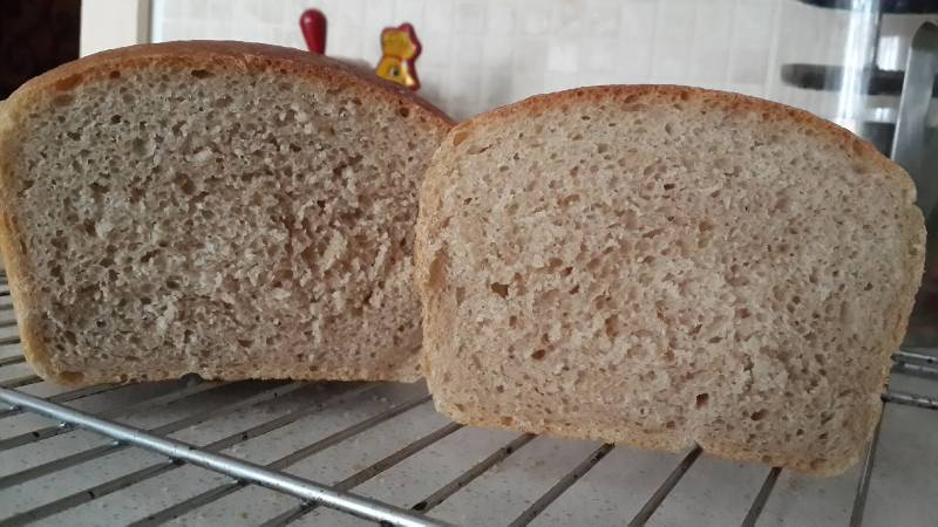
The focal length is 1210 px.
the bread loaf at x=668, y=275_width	11.3 centimeters.
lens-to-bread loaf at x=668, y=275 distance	27.5 centimeters.
